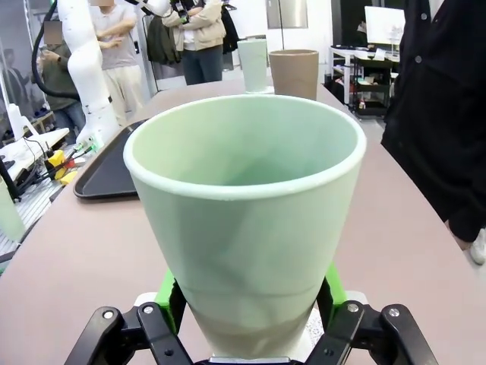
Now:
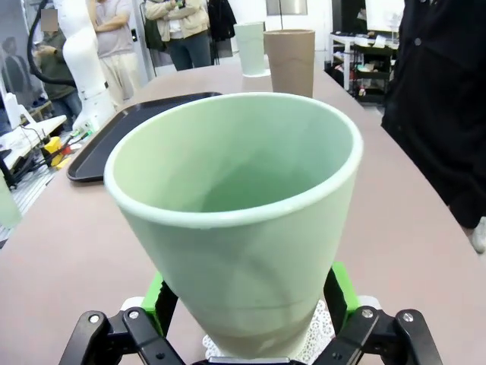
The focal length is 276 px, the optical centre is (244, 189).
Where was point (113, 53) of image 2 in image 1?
[116, 65]
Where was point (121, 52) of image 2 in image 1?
[124, 64]
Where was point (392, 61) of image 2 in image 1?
[393, 74]
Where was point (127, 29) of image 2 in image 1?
[130, 41]
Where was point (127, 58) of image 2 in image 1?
[130, 71]
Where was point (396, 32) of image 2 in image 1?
[396, 44]
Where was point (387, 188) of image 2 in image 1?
[388, 207]
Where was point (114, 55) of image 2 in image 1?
[117, 67]
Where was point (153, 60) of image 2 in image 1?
[155, 73]
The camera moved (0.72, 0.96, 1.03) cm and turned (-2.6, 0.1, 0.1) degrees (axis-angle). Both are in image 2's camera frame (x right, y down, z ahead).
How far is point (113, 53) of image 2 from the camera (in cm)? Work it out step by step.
In image 1: (116, 65)
Lens distortion: too large to triangulate
Depth ≈ 201.1 cm
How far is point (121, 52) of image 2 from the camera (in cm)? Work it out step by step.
In image 1: (124, 64)
Lens distortion: too large to triangulate
Depth ≈ 205.0 cm
